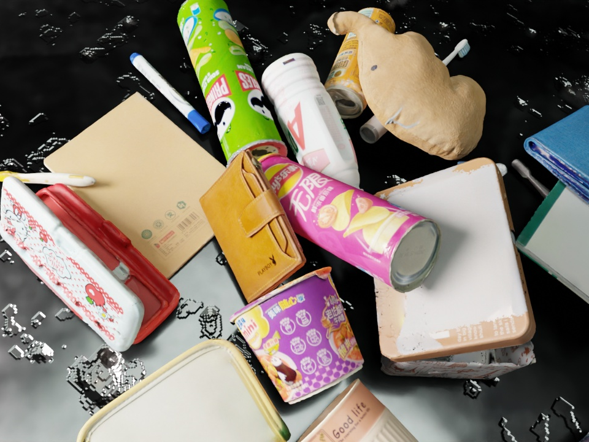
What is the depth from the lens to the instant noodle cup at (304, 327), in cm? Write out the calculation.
Opposite edges: (230, 321), (330, 269)
Physical size parallel to the image plane ≈ 10.9 cm
Size in the image = √((330 − 230)² + (321 − 269)²) = 113 px
Focal length ≈ 560 px
Distance = focal length × physical size ÷ size in the image = 560 × 10.9 ÷ 113 = 54.0 cm
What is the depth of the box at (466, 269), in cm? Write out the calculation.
Opposite edges: (462, 162), (462, 378)
Physical size parallel to the image plane ≈ 20.8 cm
Size in the image = 378 − 162 = 216 px
Distance = focal length × physical size ÷ size in the image = 560 × 20.8 ÷ 216 = 53.9 cm
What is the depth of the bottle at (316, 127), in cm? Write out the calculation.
Opposite edges: (288, 54), (351, 185)
Physical size parallel to the image plane ≈ 17.0 cm
Size in the image = √((351 − 288)² + (185 − 54)²) = 145 px
Distance = focal length × physical size ÷ size in the image = 560 × 17.0 ÷ 145 = 65.7 cm
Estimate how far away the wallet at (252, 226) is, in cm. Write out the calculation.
Opposite edges: (226, 167), (282, 283)
Physical size parallel to the image plane ≈ 13.1 cm
Size in the image = √((282 − 226)² + (283 − 167)²) = 129 px
Distance = focal length × physical size ÷ size in the image = 560 × 13.1 ÷ 129 = 56.9 cm
